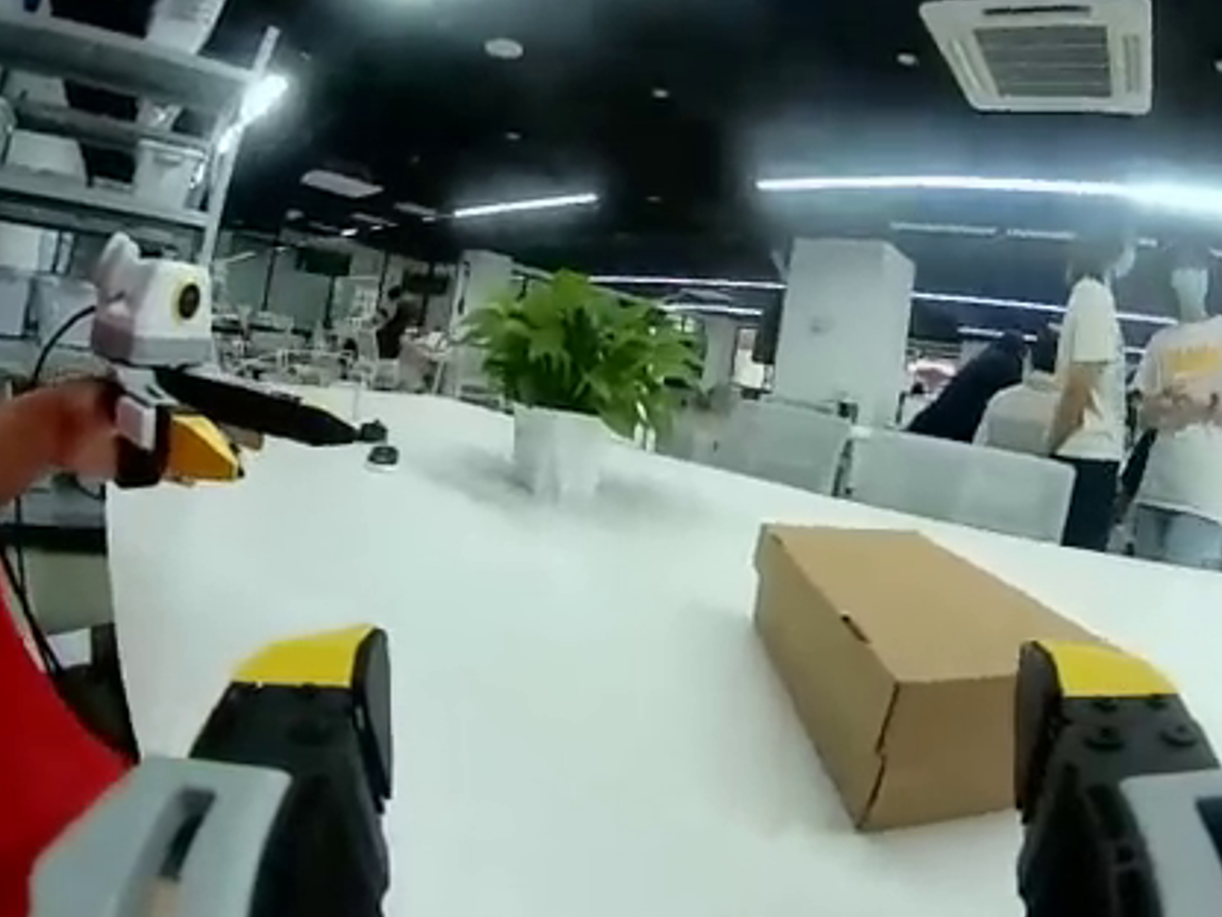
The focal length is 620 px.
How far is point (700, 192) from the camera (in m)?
4.63
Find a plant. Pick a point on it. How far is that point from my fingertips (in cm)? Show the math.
Where the fingertips would meet: at (726, 622), depth ≈ 12.8 cm
Plant: at (577, 374), depth ≈ 82.9 cm
Ahead = object depth − fingertip depth = 82.9 − 12.8 = 70.1 cm
Right of the fingertips ≈ -14.3 cm
Down from the fingertips ≈ -4.8 cm
Total distance = √(ahead² + right² + down²) = √(70.1² + (-14.3)² + (-4.8)²) = 71.7 cm
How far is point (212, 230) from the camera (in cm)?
151.8
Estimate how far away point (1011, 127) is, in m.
2.79
